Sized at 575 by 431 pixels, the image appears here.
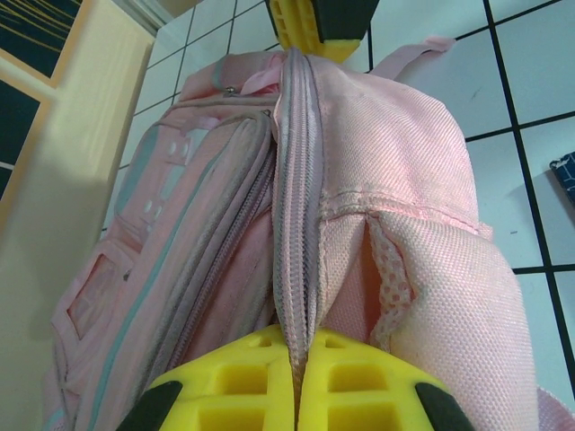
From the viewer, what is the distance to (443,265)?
7.7 cm

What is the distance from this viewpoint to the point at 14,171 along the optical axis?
45.9 cm

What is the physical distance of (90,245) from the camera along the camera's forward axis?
0.517 metres

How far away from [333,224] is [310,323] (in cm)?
2.5

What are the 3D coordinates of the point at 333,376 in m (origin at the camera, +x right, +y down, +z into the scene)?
(0.010, 0.032, 0.071)

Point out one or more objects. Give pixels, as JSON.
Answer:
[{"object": "grey zipper band", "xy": [296, 180]}]

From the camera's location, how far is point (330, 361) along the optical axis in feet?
0.238

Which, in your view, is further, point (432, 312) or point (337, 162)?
point (337, 162)

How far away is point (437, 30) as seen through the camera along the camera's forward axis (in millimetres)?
309

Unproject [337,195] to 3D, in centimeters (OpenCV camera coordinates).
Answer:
(1.4, -0.6, 9.5)

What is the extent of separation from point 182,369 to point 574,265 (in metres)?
0.225

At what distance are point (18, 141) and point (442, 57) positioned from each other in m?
0.518

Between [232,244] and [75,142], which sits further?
[75,142]

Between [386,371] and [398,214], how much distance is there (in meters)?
0.038

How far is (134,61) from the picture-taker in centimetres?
64.3

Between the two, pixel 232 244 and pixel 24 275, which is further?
pixel 24 275

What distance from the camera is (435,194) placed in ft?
0.313

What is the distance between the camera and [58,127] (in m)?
0.514
